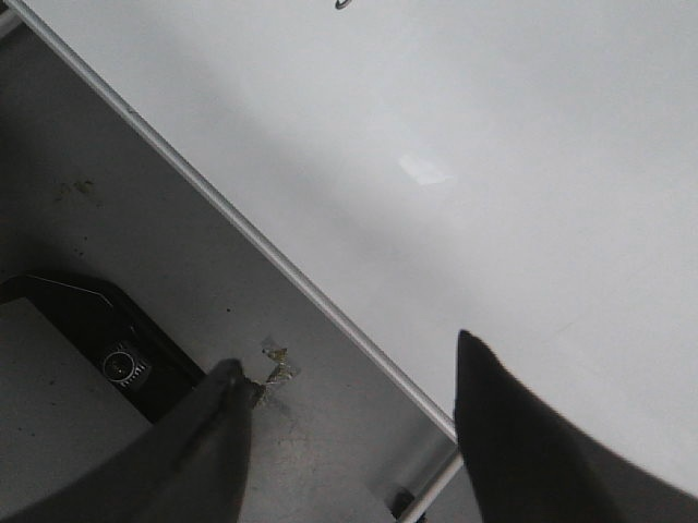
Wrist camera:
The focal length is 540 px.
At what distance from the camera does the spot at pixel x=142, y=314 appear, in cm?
109.3 centimetres
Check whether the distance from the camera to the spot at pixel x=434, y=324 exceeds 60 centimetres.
no
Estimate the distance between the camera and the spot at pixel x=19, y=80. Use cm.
116.2 centimetres
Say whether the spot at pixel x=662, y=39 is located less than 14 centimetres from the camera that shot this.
no
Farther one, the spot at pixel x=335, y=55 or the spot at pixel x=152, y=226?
the spot at pixel x=152, y=226
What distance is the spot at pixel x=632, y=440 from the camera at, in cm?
35.9 centimetres
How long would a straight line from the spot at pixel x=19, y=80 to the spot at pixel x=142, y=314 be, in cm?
57.7 centimetres
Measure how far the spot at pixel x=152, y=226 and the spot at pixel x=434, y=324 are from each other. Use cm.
88.6 centimetres
